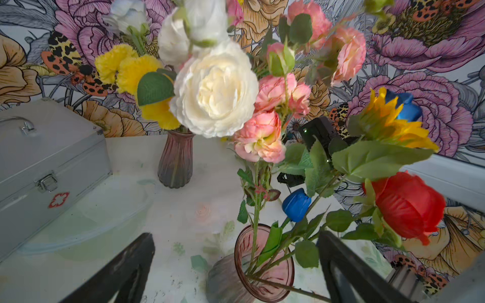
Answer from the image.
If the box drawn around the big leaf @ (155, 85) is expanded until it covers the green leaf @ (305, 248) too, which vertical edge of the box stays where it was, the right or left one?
Left.
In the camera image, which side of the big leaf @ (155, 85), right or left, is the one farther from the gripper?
Left.
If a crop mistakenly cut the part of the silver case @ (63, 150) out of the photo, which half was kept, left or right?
Right.
